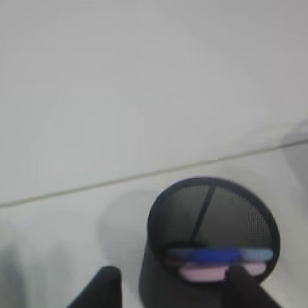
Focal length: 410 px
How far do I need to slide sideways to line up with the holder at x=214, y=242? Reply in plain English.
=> It comes to 34 mm to the right.
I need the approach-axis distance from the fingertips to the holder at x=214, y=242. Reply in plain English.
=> Around 175 mm to go.
